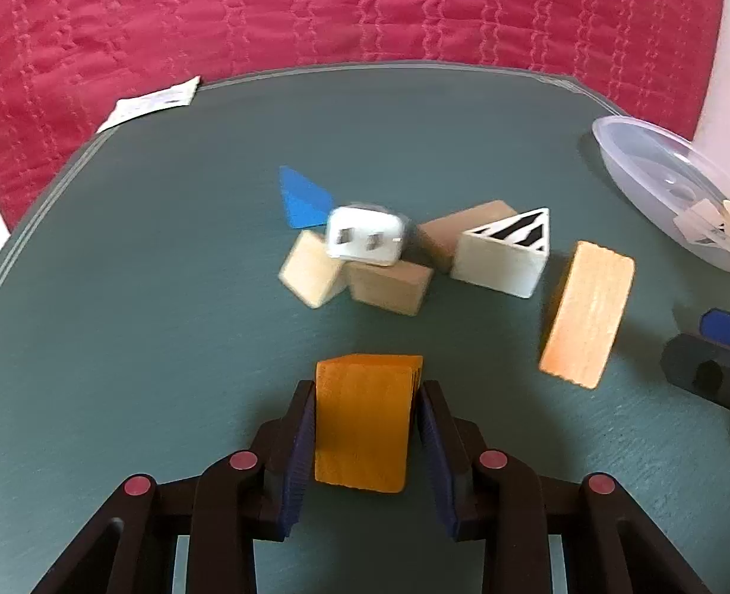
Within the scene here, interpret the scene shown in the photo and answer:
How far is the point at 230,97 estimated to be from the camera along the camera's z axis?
385 mm

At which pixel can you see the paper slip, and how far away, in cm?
(153, 105), 39.3 cm

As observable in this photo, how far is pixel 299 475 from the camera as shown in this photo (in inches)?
3.30

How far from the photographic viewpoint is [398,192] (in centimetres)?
22.9

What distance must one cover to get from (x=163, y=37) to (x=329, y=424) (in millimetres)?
591

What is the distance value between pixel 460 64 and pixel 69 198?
0.559 m

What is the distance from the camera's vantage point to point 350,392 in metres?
0.107

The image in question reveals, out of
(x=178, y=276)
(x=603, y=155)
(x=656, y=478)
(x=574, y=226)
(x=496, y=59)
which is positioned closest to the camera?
(x=656, y=478)

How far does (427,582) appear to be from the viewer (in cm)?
9.0

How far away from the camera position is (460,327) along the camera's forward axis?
15.8cm

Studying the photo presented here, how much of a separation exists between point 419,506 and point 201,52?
1.970ft

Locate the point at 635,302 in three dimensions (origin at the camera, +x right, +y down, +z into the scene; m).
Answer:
(0.151, 0.004, 0.164)

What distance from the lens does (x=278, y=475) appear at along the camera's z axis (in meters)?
0.075

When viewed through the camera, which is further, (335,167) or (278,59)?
(278,59)

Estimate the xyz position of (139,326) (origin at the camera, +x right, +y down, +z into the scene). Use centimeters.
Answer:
(-11.5, 1.5, 16.1)

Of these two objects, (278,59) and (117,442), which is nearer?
(117,442)

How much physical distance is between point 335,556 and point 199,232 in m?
0.190

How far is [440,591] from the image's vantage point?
88 millimetres
